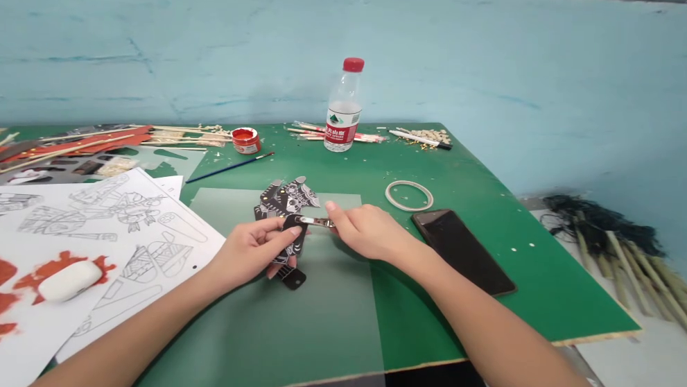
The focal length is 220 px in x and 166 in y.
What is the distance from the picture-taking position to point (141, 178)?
36.2 cm

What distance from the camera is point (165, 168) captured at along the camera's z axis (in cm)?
39.4

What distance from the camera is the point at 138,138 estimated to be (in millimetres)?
419

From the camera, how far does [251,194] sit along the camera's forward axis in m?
0.381

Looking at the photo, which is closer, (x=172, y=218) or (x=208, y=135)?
(x=172, y=218)

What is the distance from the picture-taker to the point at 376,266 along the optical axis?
331 millimetres

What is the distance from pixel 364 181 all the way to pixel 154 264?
378 millimetres

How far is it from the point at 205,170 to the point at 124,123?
30.3 cm

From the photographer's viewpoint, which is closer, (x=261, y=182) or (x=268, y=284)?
(x=268, y=284)

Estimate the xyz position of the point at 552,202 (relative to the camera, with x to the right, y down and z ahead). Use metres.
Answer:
(1.292, 0.066, 1.518)

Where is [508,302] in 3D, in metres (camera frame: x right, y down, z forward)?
(0.241, 0.212, 0.366)

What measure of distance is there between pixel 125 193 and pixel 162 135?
0.661 feet

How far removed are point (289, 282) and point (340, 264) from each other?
76mm

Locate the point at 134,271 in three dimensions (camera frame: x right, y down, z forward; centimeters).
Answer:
(-28.4, 14.1, 27.6)

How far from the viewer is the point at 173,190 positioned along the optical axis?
0.364 metres

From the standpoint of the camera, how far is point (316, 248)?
337mm

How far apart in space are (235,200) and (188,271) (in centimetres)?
15.1

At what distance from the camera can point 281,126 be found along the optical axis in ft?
1.723

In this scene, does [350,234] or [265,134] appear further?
[265,134]

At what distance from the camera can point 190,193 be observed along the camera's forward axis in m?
0.366

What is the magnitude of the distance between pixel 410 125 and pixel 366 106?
5.86 inches
